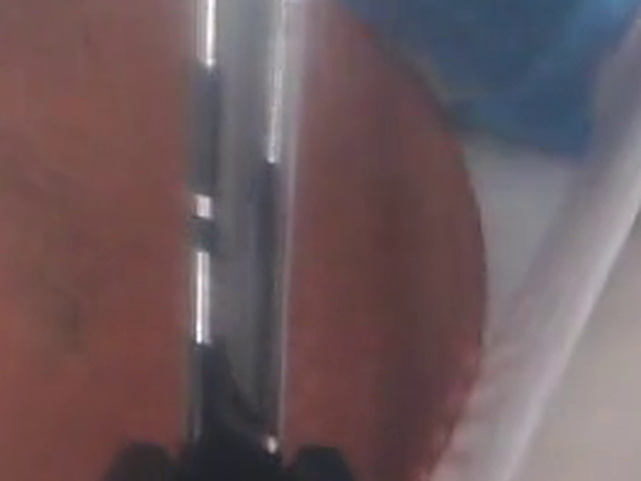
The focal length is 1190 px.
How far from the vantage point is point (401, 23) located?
23.3 centimetres

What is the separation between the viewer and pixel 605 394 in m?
0.271

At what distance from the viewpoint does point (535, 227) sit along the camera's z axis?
27.9 centimetres

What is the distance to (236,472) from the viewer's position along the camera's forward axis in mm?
108

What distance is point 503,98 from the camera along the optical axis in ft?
0.797

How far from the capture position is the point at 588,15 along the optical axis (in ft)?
0.678

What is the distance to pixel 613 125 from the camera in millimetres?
250

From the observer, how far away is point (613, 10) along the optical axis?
8.11 inches

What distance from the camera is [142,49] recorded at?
0.239 metres
